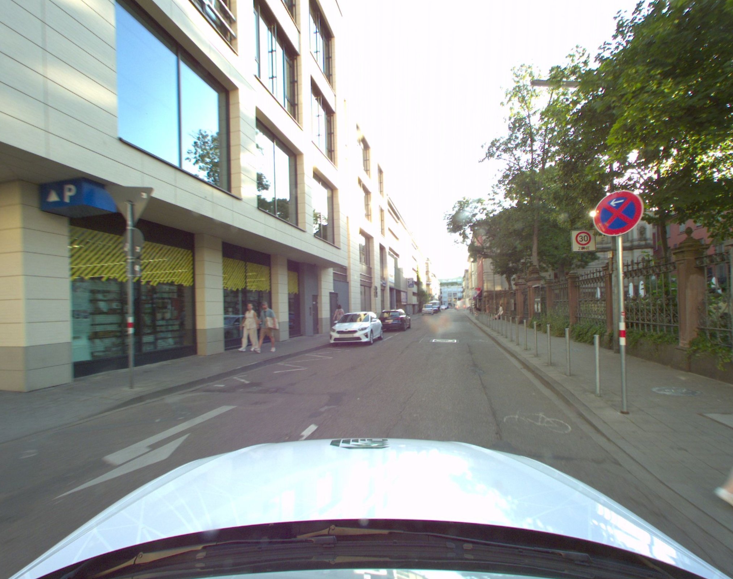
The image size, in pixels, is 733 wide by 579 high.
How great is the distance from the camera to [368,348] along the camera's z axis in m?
13.3

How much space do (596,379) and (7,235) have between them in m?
11.2

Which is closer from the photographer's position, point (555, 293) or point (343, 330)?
point (343, 330)

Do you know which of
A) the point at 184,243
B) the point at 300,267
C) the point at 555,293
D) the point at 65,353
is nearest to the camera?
the point at 65,353

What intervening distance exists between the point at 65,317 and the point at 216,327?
15.3ft

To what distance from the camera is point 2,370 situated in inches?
246

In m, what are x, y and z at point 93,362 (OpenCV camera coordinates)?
(-6.17, 1.63, 7.63)

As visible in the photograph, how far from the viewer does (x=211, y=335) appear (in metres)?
11.0

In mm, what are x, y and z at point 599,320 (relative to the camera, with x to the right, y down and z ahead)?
(7629, 1025, 11830)

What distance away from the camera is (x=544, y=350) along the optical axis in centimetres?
1069

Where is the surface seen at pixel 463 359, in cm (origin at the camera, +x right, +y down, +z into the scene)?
(278, 200, 1016)

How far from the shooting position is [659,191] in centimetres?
694

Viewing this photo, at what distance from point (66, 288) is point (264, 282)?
341 inches

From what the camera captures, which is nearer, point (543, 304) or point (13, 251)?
point (13, 251)

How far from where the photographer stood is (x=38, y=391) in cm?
622

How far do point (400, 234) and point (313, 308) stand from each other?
36.0 m

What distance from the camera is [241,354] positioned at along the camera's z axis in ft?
36.1

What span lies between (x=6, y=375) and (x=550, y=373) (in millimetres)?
10525

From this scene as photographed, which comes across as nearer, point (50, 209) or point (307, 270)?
point (50, 209)

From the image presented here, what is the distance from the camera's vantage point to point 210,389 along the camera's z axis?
693 centimetres

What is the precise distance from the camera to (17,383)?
6.13m

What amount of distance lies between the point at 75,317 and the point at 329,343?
952 cm

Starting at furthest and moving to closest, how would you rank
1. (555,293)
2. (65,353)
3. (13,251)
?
1. (555,293)
2. (65,353)
3. (13,251)
